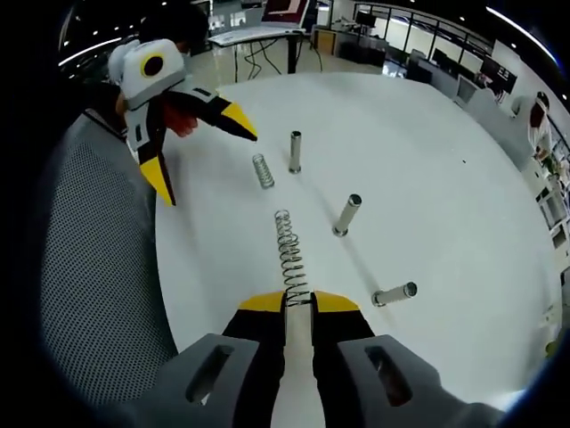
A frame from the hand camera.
<question>If I'm looking through this camera, how far away is the spring at <287, 242>?
(A) 75.6 cm
(B) 30.3 cm
(C) 19.2 cm
(D) 47.9 cm</question>
<answer>C</answer>
<question>Need to know if pixel <207, 187> is further from the camera than pixel <157, 248>.
(A) No
(B) Yes</question>
<answer>B</answer>
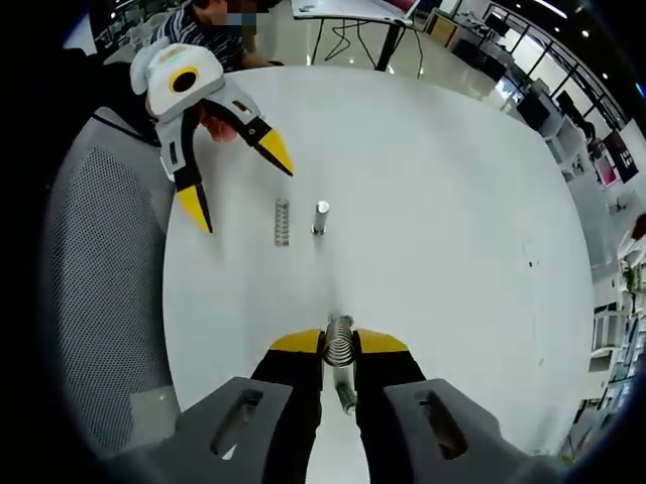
<question>If I'm looking through this camera, how far away is the held spring at <342, 344>?
(A) 5.3 cm
(B) 2.6 cm
(C) 10.8 cm</question>
<answer>C</answer>
<question>Need to know if pixel <319, 260> is further from the camera than pixel <233, 142>.
(A) No
(B) Yes</question>
<answer>A</answer>
